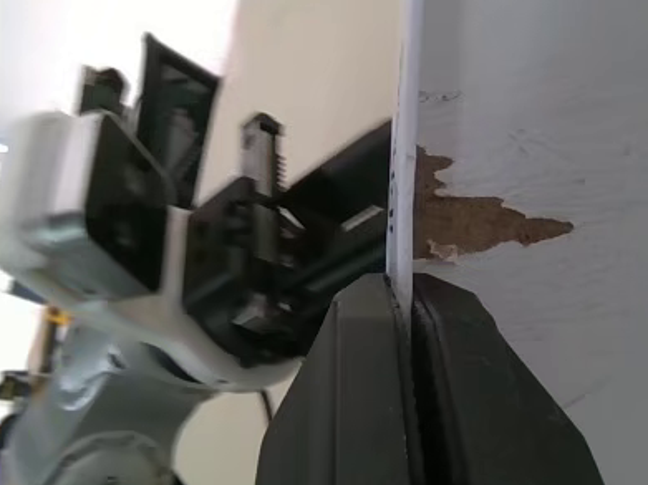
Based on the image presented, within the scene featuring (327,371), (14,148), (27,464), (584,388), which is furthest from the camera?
(27,464)

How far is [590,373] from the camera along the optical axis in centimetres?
10.5

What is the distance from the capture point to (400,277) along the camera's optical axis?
0.09 m

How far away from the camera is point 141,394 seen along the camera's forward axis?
25.1 cm

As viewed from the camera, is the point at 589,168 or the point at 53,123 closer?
the point at 589,168

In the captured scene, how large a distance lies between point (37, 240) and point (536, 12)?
0.12 meters

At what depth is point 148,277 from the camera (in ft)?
0.59

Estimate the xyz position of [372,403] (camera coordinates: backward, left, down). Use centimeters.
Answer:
(-6.5, -0.5, 1.6)

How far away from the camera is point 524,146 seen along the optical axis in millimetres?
112

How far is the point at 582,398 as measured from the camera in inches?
4.05

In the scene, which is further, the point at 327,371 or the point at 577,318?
the point at 577,318

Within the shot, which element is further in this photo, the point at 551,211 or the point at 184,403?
the point at 184,403

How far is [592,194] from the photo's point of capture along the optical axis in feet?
0.37

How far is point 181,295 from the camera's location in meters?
0.19

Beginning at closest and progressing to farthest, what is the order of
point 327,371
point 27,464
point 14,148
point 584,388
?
1. point 327,371
2. point 584,388
3. point 14,148
4. point 27,464

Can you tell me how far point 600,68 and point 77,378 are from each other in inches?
8.35

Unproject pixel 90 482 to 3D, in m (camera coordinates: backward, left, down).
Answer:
(-0.249, 0.088, 0.091)

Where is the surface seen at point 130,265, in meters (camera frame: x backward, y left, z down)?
(-0.170, 0.050, 0.006)

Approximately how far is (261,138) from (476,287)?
0.400ft

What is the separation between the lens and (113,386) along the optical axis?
9.60 inches

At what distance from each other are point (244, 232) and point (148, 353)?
7.6 cm

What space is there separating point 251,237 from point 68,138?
0.176 feet

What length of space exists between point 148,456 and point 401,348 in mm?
218
